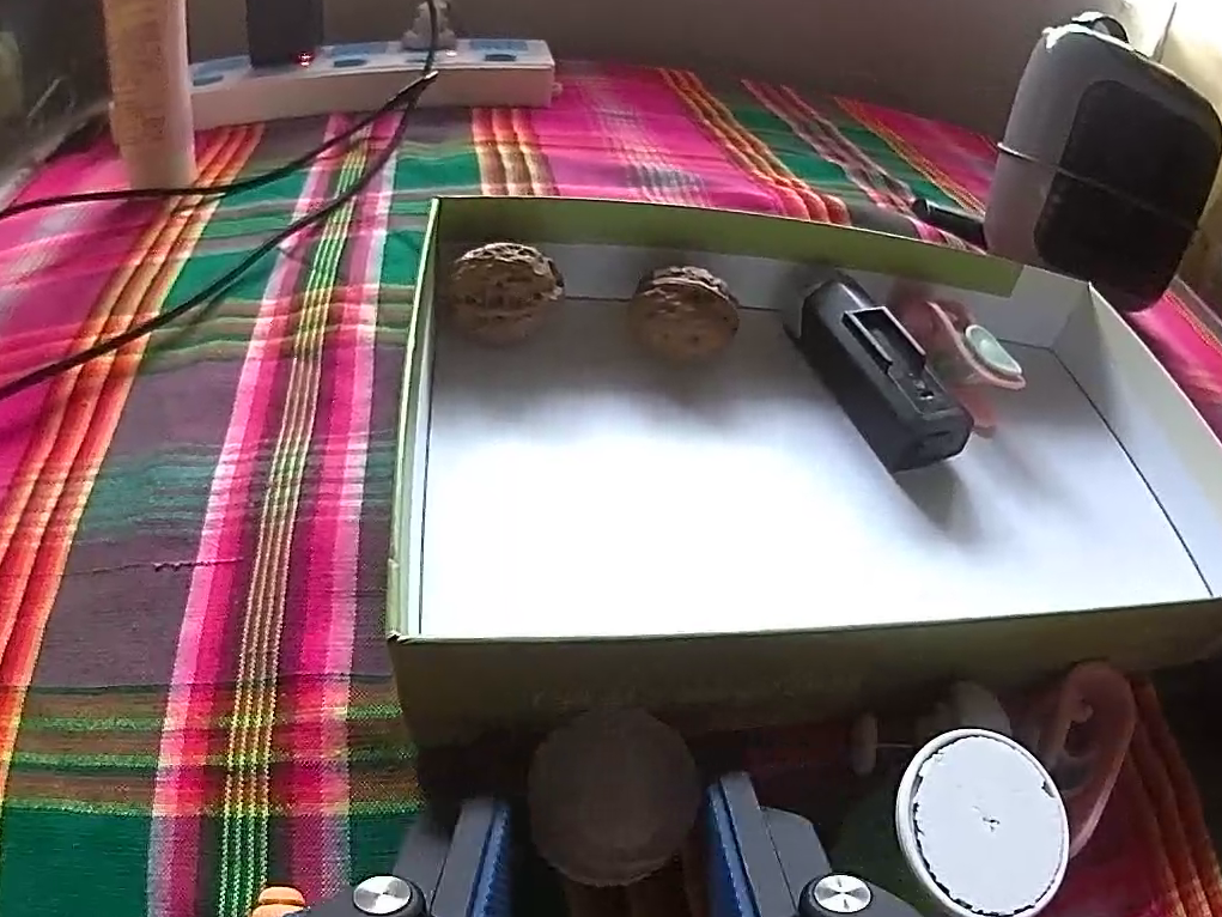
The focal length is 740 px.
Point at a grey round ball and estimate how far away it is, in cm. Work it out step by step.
Position in the image: (615, 813)
Edges: (535, 847), (687, 747)
Size in pixels = √((687 - 535)² + (847 - 747)²) = 182 px
Physical size ≈ 2.9 cm
Depth = focal length · physical size / size in pixels = 740 · 2.9 / 182 = 11.8 cm
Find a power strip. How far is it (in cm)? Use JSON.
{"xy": [370, 83], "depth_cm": 31.1}
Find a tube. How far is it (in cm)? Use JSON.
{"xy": [149, 29], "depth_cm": 19.3}
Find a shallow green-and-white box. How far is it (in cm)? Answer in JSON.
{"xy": [849, 633], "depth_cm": 11.1}
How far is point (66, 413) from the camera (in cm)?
16.7
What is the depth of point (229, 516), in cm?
15.3
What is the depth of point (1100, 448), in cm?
21.5
